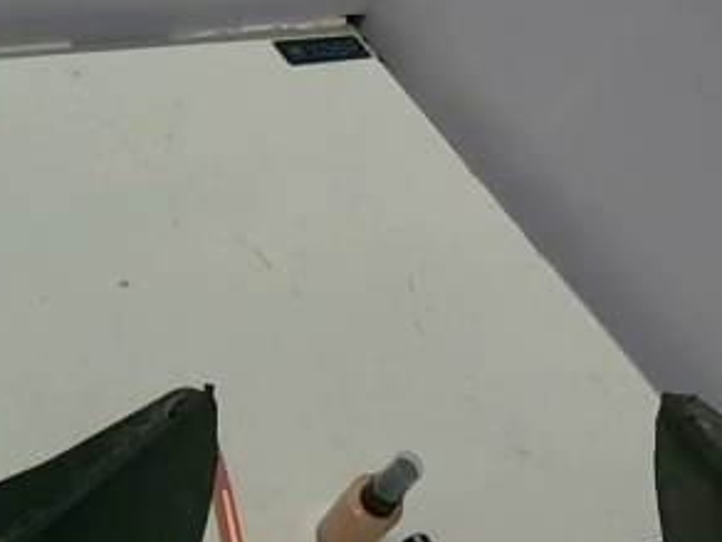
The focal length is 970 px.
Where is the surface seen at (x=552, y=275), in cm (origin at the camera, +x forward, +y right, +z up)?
(89.0, 17.9, -0.5)

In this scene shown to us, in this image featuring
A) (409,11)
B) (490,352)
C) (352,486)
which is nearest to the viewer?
(352,486)

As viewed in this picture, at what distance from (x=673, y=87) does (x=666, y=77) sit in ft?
0.038

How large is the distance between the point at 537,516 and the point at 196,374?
10.40 inches

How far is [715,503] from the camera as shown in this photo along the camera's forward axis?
0.349 ft

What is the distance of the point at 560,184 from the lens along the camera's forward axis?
93.9cm

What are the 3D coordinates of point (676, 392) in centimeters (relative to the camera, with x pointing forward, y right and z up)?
(89.9, 30.1, -11.6)

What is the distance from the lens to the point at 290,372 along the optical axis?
68.7 cm

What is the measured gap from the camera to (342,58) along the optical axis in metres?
0.970

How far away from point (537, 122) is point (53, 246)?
1.577 feet

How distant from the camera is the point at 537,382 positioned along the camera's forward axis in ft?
2.587

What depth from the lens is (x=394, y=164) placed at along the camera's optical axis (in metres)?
0.893

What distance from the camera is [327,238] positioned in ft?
2.595

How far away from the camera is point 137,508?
0.118m

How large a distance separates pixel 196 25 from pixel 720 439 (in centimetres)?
86.3

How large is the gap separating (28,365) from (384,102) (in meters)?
0.466

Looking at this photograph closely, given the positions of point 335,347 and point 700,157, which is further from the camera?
point 700,157

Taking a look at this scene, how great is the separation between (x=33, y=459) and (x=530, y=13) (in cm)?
60.4

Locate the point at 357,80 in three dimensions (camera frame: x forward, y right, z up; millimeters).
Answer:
(955, -1, 184)

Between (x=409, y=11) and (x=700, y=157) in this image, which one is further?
(x=409, y=11)

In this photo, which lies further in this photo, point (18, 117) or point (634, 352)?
point (634, 352)

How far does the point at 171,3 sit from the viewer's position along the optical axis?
876mm

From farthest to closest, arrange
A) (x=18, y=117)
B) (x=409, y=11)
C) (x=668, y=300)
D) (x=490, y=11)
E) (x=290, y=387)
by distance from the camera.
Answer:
1. (x=409, y=11)
2. (x=490, y=11)
3. (x=668, y=300)
4. (x=18, y=117)
5. (x=290, y=387)
